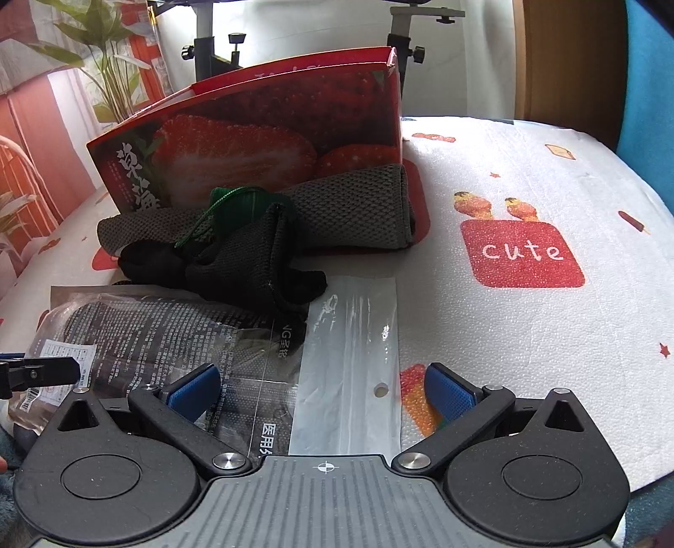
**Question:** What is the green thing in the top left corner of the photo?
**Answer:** It is a leafy plant, or a picture of one.

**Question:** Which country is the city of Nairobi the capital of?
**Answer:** Nairobi is the capital of Kenya.

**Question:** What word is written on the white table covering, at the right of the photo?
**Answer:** The word "cute" is written there in white letters on a red shape.

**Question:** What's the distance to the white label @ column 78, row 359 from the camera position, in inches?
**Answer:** 6.6 inches

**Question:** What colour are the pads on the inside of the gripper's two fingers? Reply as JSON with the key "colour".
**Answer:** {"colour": "blue"}

